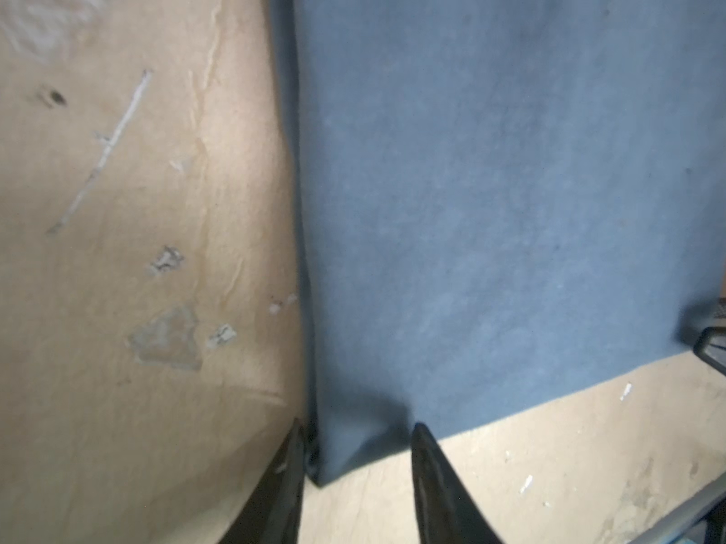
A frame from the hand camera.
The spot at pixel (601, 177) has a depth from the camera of 4 in.
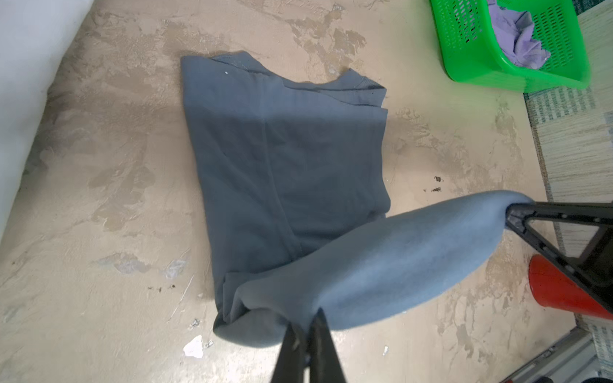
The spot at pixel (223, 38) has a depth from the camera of 11 in.
